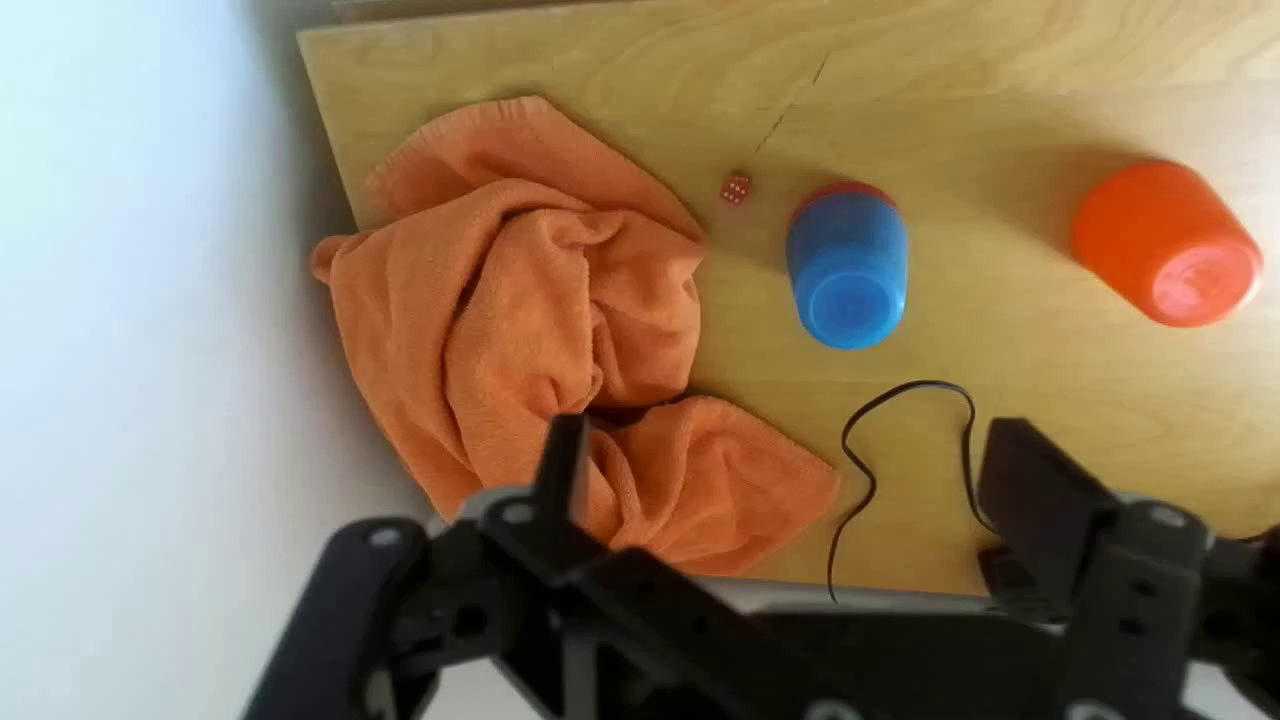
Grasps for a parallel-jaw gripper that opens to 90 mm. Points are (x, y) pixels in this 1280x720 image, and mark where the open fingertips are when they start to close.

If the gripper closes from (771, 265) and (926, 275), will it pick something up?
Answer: Yes

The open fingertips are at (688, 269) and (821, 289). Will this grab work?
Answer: No

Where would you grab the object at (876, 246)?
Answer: [[777, 284], [921, 265]]

